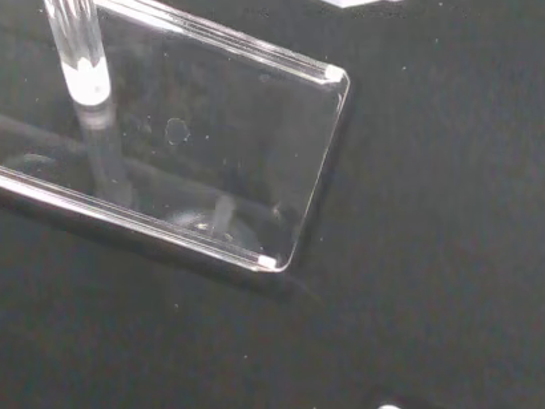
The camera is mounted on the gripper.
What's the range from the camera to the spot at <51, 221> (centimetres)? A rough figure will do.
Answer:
approx. 32 cm
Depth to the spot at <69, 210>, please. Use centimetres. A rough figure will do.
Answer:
approx. 33 cm
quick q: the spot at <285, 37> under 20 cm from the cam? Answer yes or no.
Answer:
no
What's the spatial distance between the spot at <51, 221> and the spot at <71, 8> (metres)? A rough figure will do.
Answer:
approx. 0.09 m
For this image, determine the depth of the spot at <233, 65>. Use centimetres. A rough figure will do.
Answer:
approx. 35 cm
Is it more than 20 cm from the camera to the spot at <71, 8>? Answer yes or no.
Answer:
yes
